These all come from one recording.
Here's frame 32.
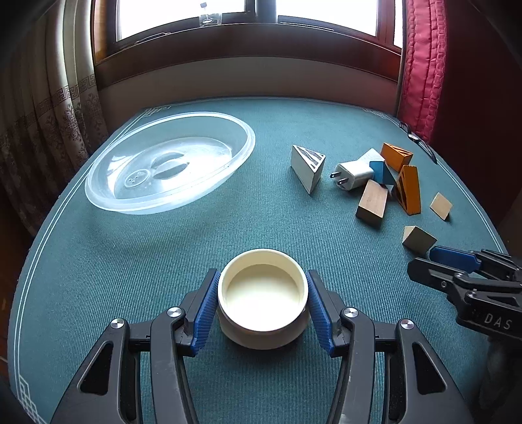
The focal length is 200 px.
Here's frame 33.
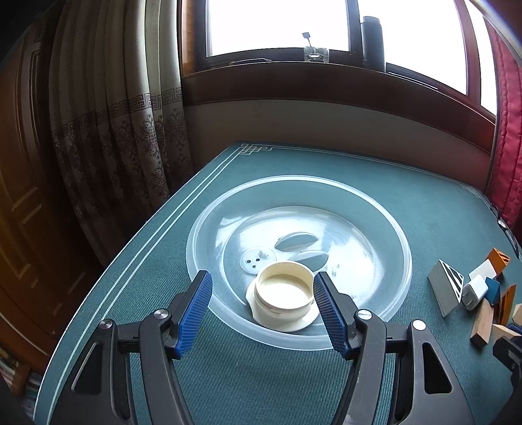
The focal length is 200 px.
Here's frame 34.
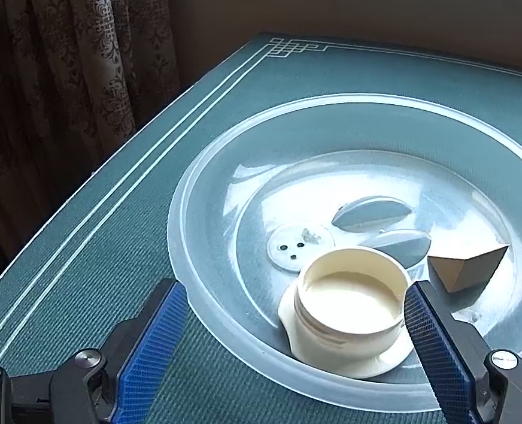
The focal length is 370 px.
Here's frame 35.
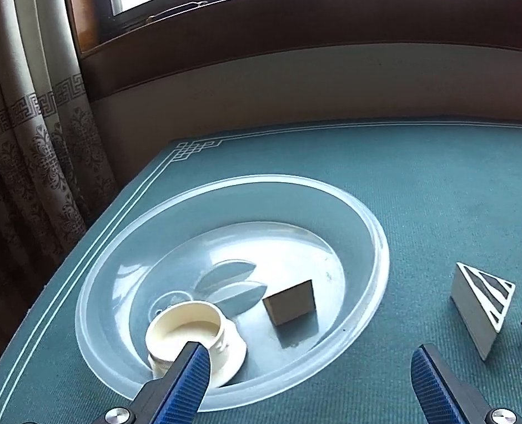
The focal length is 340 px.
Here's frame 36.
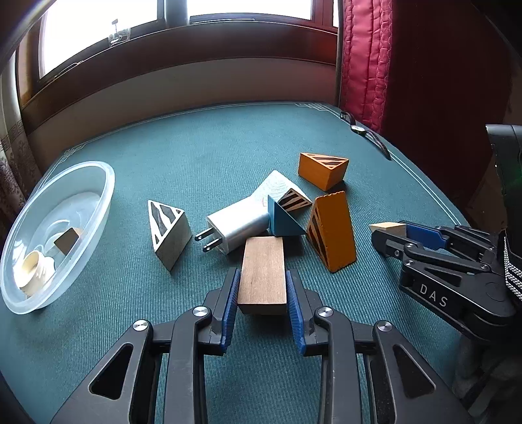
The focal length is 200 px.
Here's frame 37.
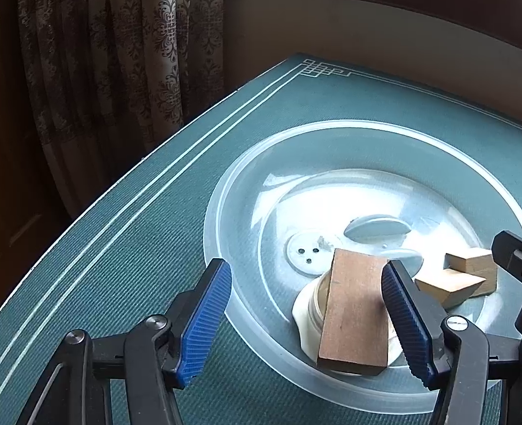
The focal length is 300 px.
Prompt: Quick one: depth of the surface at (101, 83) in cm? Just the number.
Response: 65.5

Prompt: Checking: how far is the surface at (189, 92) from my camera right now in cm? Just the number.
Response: 62.5

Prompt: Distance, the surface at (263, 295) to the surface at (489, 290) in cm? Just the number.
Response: 14.9

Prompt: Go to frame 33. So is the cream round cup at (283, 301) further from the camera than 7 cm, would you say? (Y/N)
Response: Y

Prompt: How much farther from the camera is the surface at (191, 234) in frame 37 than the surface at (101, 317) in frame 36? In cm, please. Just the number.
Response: 9.1

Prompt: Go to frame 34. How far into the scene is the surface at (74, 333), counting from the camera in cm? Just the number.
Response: 16.7

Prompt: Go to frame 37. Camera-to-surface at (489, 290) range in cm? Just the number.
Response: 14.6

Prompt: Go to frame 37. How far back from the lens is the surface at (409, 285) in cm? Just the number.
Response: 9.0

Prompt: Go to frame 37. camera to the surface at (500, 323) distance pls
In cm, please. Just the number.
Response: 12.4

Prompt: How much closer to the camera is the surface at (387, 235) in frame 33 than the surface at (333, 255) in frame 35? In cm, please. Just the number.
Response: 6.0

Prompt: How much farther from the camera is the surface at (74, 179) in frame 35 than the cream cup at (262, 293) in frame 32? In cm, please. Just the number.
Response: 54.2

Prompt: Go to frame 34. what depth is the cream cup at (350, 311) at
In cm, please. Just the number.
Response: 15.0

